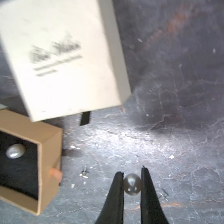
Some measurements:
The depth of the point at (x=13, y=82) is 16 centimeters.
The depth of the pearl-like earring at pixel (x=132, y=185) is 9 centimeters.
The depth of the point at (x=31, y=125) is 15 centimeters.
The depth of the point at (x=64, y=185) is 18 centimeters.
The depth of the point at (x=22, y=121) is 15 centimeters.
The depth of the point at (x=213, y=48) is 9 centimeters.
